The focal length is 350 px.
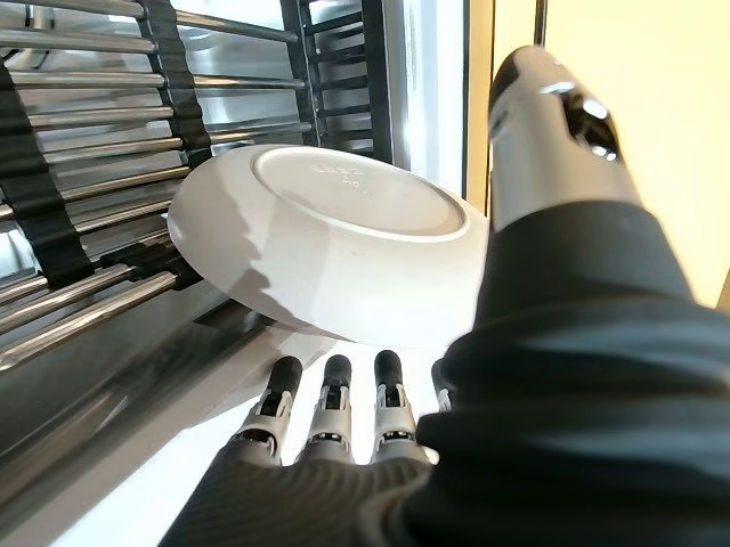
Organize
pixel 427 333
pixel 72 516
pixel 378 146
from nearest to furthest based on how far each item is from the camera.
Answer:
pixel 72 516, pixel 427 333, pixel 378 146

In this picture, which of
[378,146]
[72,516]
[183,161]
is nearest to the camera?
[72,516]

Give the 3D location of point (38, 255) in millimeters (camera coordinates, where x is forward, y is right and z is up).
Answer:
(150, -140, 10)

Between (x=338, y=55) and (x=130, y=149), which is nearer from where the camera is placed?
(x=130, y=149)

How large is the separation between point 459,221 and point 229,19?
0.199 metres

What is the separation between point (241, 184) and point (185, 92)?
3.42 inches

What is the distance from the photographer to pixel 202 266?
0.447ft

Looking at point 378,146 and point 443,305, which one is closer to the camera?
point 443,305

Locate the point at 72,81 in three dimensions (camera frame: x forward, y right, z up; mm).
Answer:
(156, -130, 88)

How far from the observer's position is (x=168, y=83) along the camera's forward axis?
190mm

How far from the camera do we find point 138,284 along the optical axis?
130 millimetres

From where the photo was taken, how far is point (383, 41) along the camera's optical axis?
0.819 ft

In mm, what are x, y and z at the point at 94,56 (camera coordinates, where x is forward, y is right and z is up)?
(165, -128, 106)

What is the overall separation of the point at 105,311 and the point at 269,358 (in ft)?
0.204

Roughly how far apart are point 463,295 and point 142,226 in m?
0.169

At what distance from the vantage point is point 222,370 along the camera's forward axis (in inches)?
5.46

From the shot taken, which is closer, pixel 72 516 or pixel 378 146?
pixel 72 516

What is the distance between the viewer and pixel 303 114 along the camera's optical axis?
291 mm

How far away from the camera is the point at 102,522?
0.319ft

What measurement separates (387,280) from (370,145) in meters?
0.197

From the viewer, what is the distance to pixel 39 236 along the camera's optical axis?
5.89 inches

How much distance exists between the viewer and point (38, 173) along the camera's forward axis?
0.482 ft

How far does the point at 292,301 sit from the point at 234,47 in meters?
0.202
